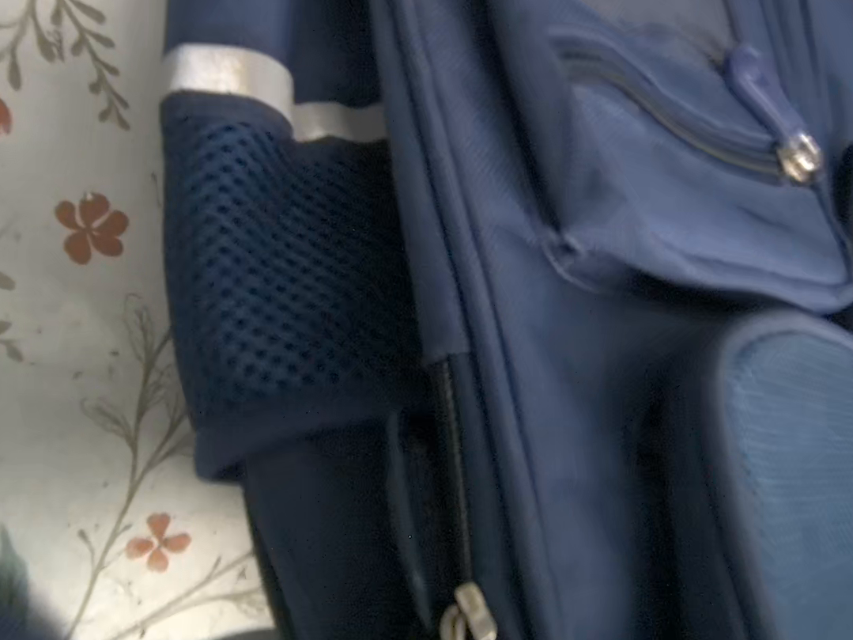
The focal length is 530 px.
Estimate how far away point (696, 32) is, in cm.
15.2
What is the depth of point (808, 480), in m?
0.101
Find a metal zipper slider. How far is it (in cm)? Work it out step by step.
Position in the image: (750, 76)
Endpoints: (732, 49), (813, 176)
Span in the image = sqrt((813 - 732)**2 + (176 - 49)**2) = 151 px
Real span ~ 4.3 cm
Depth = focal length * real span / span in the image = 530 * 4.3 / 151 = 15.1 cm
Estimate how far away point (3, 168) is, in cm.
13.0
